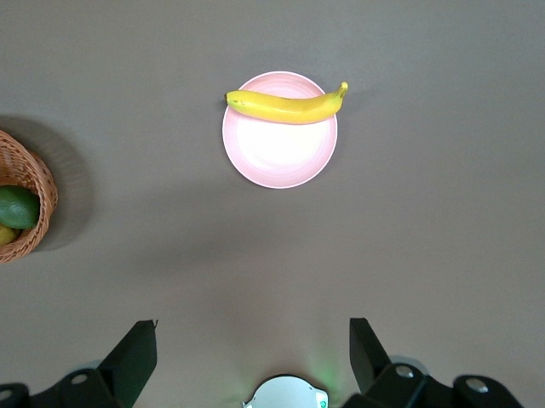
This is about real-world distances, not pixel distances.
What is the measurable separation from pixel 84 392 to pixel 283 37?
22.50 inches

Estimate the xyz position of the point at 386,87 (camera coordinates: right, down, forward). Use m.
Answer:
(0.195, -0.208, 0.574)

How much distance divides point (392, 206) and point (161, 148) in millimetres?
443

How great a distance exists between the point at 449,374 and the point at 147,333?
799 millimetres

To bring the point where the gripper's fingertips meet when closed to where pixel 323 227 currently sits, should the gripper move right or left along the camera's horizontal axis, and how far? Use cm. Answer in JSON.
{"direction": "right", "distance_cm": 10.4}

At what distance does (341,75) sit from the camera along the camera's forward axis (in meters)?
0.568

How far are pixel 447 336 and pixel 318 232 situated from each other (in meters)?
0.372

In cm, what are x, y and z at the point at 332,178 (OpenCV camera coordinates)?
(10.7, -4.9, 61.2)

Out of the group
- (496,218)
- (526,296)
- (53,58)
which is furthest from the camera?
(526,296)

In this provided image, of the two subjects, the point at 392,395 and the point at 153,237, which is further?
the point at 153,237

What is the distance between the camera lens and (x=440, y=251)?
2.137 feet

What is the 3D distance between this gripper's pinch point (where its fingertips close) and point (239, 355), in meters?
0.599

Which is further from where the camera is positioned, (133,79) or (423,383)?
(133,79)

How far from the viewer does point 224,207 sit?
0.621 meters

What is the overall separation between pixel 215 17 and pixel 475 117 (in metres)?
0.489

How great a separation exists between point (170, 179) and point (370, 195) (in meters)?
0.374

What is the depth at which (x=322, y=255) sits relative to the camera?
648 mm

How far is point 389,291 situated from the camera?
0.671 m

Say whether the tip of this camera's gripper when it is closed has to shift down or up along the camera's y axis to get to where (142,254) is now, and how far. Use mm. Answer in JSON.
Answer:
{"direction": "down", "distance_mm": 36}

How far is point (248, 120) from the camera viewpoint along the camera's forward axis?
1.874ft

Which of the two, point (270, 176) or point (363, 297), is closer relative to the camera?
point (270, 176)

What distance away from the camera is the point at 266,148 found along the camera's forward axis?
588 millimetres

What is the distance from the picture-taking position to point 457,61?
1.855ft

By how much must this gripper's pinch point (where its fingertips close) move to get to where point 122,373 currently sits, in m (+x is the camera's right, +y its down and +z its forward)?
(-0.044, 0.001, -0.047)

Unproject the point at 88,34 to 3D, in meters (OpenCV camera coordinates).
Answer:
(-0.309, -0.285, 0.543)

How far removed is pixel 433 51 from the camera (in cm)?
56.1

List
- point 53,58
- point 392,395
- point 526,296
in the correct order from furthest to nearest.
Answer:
point 526,296, point 53,58, point 392,395
